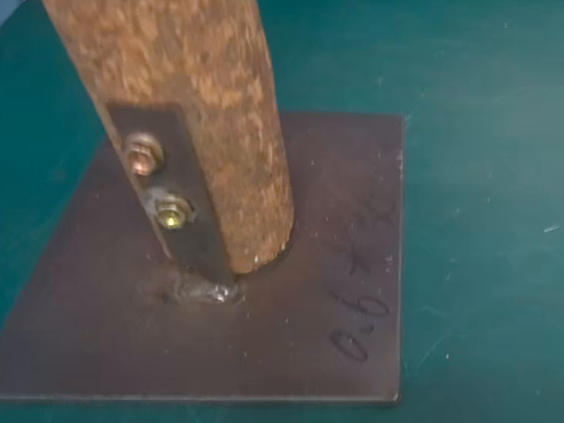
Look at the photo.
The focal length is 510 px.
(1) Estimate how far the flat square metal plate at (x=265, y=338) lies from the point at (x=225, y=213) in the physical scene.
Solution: 4.4 centimetres
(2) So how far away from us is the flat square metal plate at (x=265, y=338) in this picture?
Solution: 18.6 centimetres
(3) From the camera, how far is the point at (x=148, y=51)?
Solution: 13.4 centimetres
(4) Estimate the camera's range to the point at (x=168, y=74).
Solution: 13.9 centimetres
